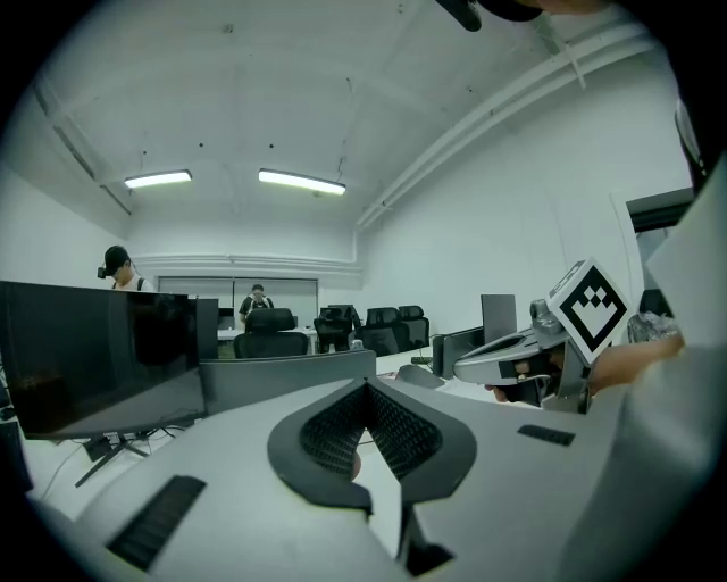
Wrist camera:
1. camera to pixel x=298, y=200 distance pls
Relative to the camera, pixel x=298, y=200 sits at a depth of 10.1 feet.
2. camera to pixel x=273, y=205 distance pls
Relative to the camera, pixel x=273, y=205 sits at a depth of 10.0 feet.
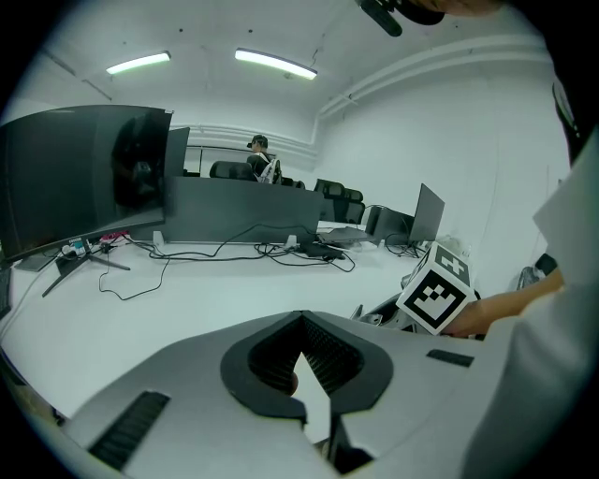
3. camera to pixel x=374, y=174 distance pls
Relative to the camera, pixel x=374, y=174 sits at a depth of 6.2 feet.
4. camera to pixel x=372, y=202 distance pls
Relative to the camera, pixel x=372, y=202 sits at a depth of 6.4 feet.
